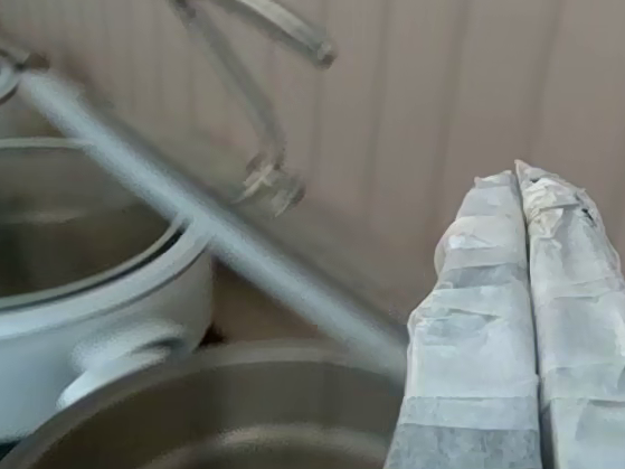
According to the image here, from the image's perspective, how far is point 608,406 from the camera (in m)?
0.073

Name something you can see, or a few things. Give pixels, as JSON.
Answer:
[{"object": "handle", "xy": [243, 36]}]

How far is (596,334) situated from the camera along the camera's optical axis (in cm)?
8.1

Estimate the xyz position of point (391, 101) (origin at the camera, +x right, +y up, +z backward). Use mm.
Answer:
(64, 108, -573)

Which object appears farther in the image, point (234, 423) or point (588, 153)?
point (234, 423)

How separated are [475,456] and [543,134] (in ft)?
1.378

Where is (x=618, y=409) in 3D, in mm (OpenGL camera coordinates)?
(33, -19, -73)

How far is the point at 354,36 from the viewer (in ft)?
1.935

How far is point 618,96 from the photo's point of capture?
0.408 metres

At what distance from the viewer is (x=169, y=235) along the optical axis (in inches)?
25.35

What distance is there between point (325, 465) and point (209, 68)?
45.8 centimetres

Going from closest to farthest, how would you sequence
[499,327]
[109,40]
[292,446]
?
[499,327]
[292,446]
[109,40]

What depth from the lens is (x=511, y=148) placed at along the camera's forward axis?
48.4cm

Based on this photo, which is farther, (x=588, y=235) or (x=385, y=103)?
(x=385, y=103)

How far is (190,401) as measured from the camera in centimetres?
51.8

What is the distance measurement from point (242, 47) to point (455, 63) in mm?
286

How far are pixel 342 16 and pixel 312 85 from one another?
0.254ft

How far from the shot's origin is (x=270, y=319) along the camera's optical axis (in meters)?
0.711
